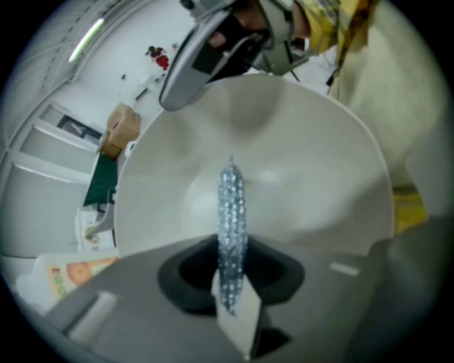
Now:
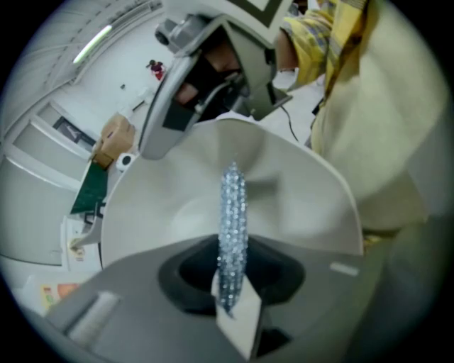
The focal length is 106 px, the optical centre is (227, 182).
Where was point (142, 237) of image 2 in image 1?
[157, 206]
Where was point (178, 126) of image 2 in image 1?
[206, 68]
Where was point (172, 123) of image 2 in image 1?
[201, 64]
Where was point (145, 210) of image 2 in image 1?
[161, 178]
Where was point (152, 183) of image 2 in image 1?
[169, 148]
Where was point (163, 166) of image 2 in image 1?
[181, 128]
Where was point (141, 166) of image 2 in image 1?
[158, 128]
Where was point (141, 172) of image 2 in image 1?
[158, 135]
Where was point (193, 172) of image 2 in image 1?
[211, 134]
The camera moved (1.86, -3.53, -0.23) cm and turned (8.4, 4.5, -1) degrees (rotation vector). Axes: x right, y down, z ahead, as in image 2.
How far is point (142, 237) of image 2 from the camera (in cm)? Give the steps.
In image 1: (157, 206)
Lens distortion: too large to triangulate
Estimated depth ≈ 14.3 cm
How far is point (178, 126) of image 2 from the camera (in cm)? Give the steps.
In image 1: (206, 68)
Lens distortion: too large to triangulate
Estimated depth ≈ 7.5 cm
